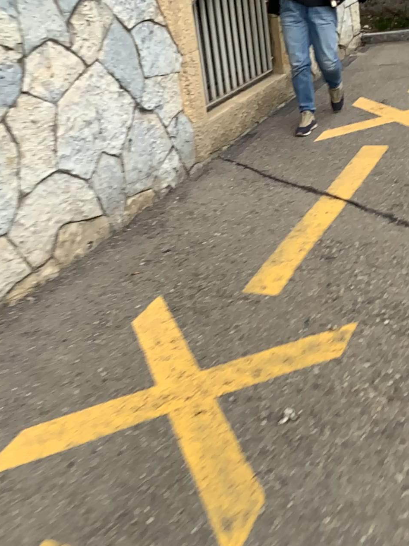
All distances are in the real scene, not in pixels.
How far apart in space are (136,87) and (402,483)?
239 cm

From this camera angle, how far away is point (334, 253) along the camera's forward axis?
9.26ft

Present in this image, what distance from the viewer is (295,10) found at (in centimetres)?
411

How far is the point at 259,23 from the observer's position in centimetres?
484

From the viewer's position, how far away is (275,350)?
2272 mm

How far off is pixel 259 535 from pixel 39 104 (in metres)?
1.94

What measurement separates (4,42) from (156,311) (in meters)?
1.20

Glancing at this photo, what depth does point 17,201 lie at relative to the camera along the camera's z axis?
2.75m

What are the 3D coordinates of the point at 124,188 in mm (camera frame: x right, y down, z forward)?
(-404, -423, 3408)

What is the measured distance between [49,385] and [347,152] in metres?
2.39

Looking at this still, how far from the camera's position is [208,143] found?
164 inches

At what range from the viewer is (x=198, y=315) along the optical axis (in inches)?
101

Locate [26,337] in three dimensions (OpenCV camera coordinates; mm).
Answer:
(-662, 239, 2565)

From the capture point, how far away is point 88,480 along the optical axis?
1.88 metres

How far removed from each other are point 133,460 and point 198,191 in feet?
6.59

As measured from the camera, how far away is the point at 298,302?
253 cm

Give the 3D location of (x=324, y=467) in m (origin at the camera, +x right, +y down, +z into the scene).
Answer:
(0.30, 0.49, 1.80)

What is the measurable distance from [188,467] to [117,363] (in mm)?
578
